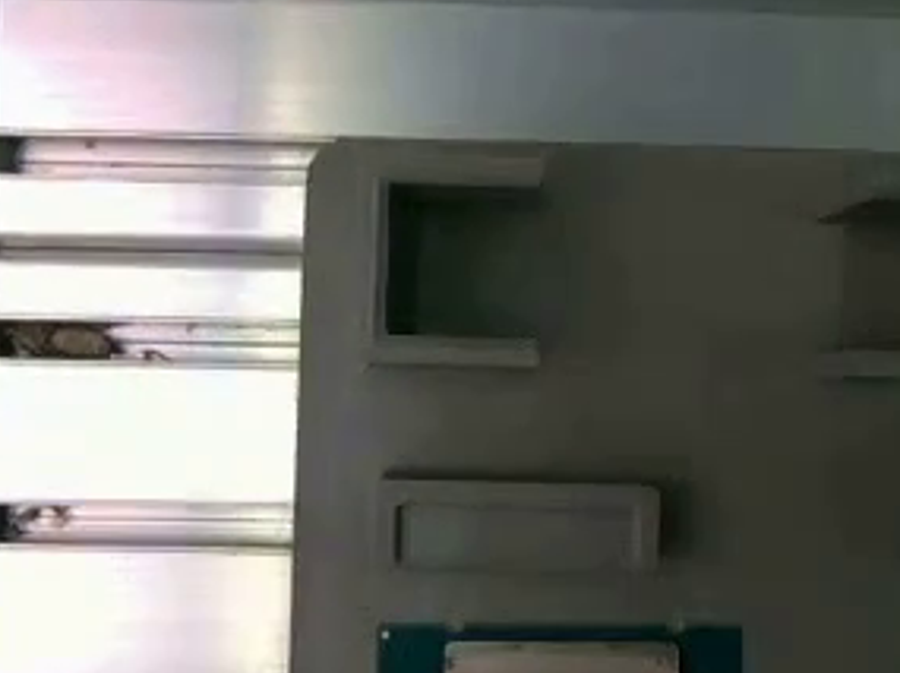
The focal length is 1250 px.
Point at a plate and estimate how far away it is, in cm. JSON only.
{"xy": [740, 529], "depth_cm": 26.7}
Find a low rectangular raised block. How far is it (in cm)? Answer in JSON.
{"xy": [522, 529], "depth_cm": 25.3}
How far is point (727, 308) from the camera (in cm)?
26.8
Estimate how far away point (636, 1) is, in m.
0.28
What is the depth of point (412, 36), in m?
0.27
